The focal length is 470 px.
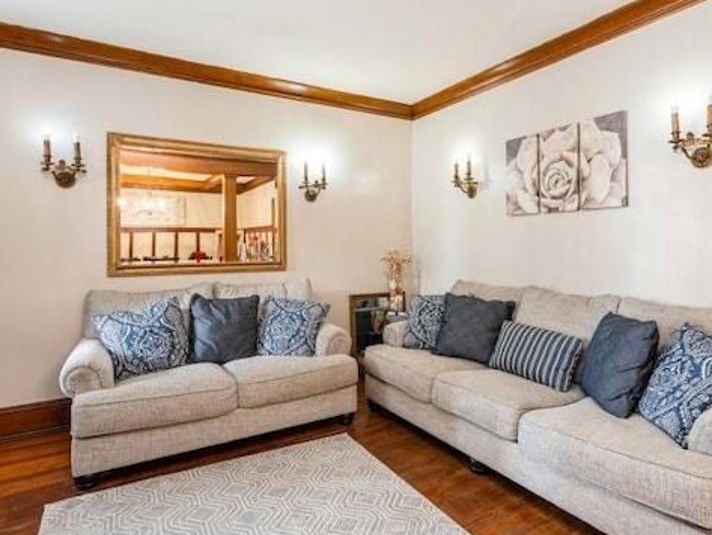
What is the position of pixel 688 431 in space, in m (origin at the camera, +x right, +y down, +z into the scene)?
(1.31, 0.64, 1.79)

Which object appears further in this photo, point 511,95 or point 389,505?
point 511,95

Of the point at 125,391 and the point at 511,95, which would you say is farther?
the point at 511,95

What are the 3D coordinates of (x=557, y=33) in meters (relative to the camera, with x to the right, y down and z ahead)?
(1.36, -1.57, 3.08)

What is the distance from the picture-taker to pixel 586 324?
2.73 metres

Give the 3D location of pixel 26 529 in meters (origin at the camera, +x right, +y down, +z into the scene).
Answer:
(-1.47, 1.17, 2.21)

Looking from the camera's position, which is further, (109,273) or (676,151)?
(109,273)

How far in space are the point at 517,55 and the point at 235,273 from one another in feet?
9.08

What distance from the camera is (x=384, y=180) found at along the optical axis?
458cm

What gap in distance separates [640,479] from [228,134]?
3.54 meters

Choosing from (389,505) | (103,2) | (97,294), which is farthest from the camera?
(97,294)

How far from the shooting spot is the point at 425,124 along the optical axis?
4563 millimetres

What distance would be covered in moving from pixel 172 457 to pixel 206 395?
48cm

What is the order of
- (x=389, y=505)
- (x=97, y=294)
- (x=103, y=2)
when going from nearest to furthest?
(x=389, y=505) → (x=103, y=2) → (x=97, y=294)

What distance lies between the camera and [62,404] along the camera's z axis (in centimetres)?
337

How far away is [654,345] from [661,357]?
62 mm

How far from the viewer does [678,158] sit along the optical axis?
2551 mm

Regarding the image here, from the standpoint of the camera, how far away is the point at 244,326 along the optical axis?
334 centimetres

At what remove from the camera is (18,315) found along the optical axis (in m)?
3.25

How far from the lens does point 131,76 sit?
139 inches

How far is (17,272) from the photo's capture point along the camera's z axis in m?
3.23

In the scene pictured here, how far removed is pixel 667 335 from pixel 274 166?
310 centimetres

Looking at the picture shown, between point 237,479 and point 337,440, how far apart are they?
702 mm
